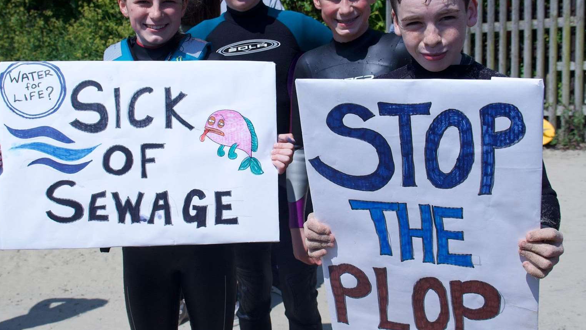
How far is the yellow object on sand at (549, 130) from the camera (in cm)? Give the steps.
Endpoints: (544, 118), (544, 145)
Actual size ≈ 28.9 cm
Size in pixels = 145 - 118 = 27 px
Focal length ≈ 610 px
Depth = focal length * actual size / size in pixels = 610 * 28.9 / 27 = 652.9 cm
